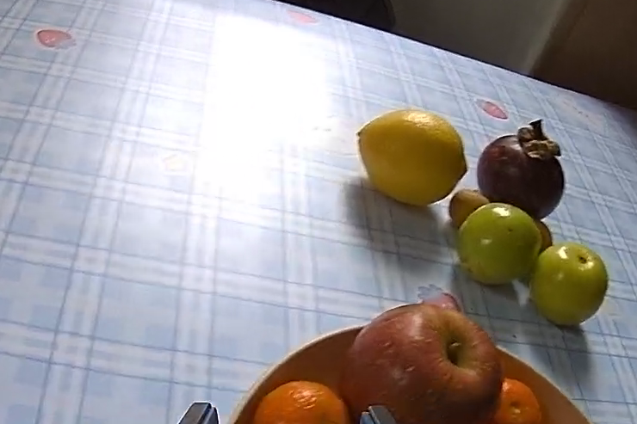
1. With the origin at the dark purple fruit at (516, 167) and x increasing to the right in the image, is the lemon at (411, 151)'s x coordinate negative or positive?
Negative
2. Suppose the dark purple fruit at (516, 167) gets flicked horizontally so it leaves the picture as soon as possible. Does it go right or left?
Right
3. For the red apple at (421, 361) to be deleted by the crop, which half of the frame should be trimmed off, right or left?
Right
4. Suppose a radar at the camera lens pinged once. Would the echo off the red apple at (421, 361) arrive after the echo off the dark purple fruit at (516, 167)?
No
